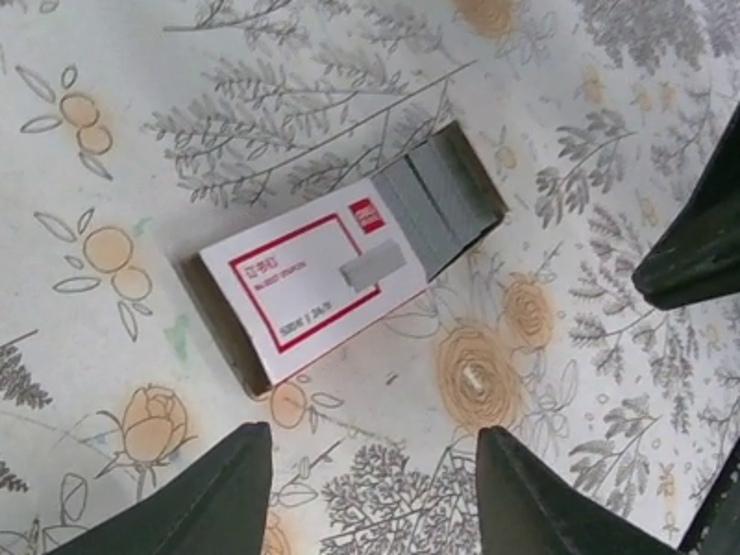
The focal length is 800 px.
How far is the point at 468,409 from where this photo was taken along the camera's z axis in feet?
0.838

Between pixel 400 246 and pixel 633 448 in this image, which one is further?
pixel 633 448

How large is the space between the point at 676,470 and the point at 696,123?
0.213 metres

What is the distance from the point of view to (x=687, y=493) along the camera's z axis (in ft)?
1.059

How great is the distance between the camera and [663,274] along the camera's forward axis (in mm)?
231

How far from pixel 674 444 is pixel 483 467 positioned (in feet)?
0.753

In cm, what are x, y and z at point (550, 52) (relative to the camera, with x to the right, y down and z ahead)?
(8.1, -10.0, 36.3)

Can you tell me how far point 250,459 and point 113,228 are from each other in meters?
0.094

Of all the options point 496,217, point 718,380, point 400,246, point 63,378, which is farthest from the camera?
point 718,380

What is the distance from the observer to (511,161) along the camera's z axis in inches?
12.42

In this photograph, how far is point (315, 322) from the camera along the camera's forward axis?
212 mm

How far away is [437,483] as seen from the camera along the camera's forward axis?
0.776ft

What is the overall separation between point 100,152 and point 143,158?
1.1 cm

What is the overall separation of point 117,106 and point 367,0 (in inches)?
4.59

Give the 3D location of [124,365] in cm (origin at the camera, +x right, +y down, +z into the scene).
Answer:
(-5.7, 2.1, 18.7)

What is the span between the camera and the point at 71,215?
0.627 ft

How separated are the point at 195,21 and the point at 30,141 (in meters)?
0.068

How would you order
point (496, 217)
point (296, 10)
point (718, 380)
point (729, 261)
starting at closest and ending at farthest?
point (729, 261), point (296, 10), point (496, 217), point (718, 380)

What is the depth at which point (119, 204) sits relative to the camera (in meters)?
0.200

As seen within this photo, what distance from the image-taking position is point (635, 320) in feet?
1.109

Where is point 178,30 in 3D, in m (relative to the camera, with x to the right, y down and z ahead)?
(-0.054, -0.069, 0.231)

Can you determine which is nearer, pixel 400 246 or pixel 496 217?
pixel 400 246

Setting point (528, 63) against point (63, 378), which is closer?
point (63, 378)
